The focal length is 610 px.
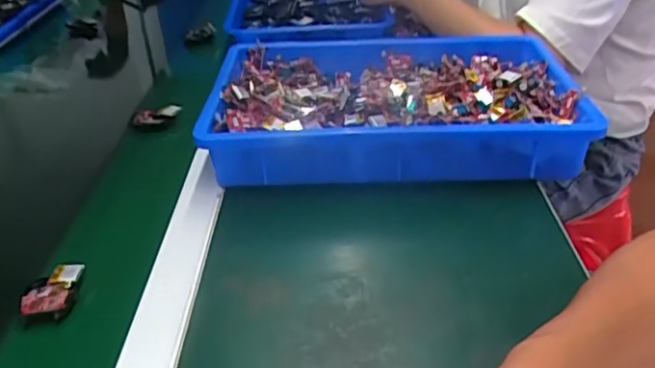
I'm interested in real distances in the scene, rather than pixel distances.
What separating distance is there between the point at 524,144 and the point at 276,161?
8.72 inches

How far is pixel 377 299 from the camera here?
0.45 m

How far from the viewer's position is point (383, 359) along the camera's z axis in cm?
40.0

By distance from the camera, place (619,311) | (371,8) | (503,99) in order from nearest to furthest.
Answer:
(619,311)
(503,99)
(371,8)

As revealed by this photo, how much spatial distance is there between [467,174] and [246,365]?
0.910 ft

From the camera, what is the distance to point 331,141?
1.752 ft

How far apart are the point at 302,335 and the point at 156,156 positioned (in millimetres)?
399

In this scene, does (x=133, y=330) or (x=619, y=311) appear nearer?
(x=619, y=311)

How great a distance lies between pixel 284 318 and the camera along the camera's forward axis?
44.2cm

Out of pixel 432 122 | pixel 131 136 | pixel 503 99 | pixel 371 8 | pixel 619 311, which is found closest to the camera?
pixel 619 311

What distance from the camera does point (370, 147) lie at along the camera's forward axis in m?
0.54

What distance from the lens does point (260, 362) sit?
1.325 feet

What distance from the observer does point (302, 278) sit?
18.83 inches

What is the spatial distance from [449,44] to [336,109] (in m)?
0.22

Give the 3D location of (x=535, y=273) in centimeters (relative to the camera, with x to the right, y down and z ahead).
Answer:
(15.4, 6.6, 45.2)

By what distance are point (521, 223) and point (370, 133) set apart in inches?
5.92

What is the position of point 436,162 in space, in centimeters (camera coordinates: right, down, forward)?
(10.0, -2.0, 55.7)

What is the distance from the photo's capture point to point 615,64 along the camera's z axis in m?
0.88

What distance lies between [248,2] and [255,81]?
40.2 centimetres

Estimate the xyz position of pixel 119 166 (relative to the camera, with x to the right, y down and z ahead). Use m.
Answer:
(-0.259, -0.022, 0.756)

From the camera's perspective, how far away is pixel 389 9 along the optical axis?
3.007 ft

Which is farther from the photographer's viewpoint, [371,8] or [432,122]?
[371,8]

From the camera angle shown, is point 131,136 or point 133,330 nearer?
point 133,330
